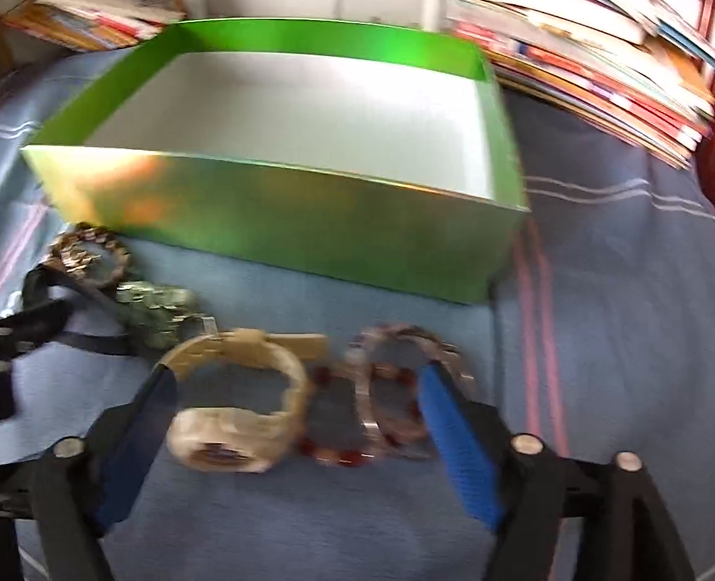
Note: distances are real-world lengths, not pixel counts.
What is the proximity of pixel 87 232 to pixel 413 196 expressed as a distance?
0.20 m

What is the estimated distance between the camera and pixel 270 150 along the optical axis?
0.863ft

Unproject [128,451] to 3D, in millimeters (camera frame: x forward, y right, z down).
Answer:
(70, -49, 37)

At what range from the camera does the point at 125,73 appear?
226 mm

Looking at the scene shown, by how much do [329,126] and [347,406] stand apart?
21.4cm

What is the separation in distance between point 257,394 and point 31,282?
0.459ft

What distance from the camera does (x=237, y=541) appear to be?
131mm

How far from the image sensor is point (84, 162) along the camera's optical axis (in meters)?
0.16

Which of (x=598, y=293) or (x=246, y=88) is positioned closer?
(x=598, y=293)

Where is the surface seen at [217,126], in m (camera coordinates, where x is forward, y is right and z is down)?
(0.279, -0.110, -0.133)

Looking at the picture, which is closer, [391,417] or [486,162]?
[391,417]

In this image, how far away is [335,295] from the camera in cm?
20.3

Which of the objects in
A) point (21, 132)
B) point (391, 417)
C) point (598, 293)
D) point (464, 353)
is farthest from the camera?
point (21, 132)

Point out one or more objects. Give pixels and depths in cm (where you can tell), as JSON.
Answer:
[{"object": "clear beaded bracelet", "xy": [400, 393]}, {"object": "cream watch", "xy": [243, 406]}, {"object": "red beads", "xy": [337, 456], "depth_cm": 15.6}]

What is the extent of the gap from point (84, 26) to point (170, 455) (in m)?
0.57

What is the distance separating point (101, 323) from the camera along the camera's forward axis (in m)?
0.18

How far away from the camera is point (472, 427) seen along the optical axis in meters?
0.09

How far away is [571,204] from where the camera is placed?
10.02 inches
